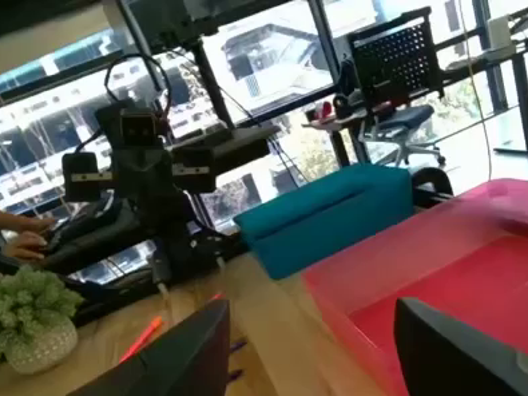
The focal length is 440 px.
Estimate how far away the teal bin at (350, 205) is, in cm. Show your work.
Actual span ≈ 25.6 cm
Edge pixels: (252, 250), (411, 178)
Apparent span = sqrt((411 - 252)^2 + (250 - 178)^2) = 175 px
Depth = focal length * actual span / apparent span = 440 * 25.6 / 175 = 64.4 cm
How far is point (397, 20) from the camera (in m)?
2.162
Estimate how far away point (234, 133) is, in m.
1.199
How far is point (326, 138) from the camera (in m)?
2.859
